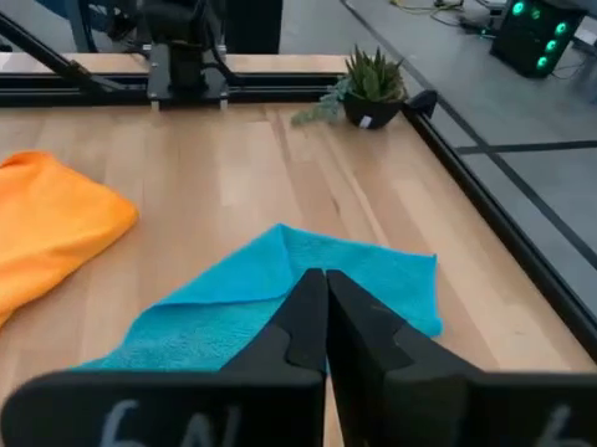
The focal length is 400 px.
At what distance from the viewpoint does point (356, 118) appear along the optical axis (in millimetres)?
648

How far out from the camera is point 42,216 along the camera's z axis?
419 millimetres

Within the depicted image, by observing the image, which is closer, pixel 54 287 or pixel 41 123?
pixel 54 287

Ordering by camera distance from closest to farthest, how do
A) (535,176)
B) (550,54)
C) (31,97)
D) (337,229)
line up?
(337,229) < (31,97) < (535,176) < (550,54)

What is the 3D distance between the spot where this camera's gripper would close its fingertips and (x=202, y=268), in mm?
335

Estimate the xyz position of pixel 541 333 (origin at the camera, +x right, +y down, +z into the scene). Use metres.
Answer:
(0.250, 0.113, 0.418)

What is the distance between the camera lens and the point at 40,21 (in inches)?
87.38

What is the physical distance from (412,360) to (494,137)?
8.826 feet

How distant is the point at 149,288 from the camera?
39.9 cm

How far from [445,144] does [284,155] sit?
253 mm

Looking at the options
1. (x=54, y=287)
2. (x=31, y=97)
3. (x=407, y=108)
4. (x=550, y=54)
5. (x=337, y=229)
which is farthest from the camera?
(x=550, y=54)

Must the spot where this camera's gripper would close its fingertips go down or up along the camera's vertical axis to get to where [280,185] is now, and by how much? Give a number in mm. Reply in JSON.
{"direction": "up", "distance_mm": 69}

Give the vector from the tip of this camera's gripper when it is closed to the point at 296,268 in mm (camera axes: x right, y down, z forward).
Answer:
(-10, 30, 329)

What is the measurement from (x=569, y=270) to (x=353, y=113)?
154.6 cm

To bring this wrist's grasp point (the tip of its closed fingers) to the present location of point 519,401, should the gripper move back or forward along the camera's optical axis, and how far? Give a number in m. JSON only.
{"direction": "back", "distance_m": 0.074}

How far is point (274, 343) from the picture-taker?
0.065m

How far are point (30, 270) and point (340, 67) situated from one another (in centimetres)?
65.1

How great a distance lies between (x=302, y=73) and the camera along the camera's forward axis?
29.13 inches

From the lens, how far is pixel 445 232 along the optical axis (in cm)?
51.0

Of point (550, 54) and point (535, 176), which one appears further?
point (550, 54)

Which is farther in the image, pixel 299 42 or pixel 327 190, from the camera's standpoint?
pixel 299 42

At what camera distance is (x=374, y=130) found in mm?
662

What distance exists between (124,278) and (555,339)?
442 millimetres

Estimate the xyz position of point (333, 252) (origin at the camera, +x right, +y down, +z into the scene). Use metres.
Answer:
(0.040, 0.033, 0.461)

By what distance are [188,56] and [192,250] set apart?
33.0cm

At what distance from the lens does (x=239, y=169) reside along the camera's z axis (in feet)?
1.804

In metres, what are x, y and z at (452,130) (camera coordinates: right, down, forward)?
(0.917, -0.553, 2.431)
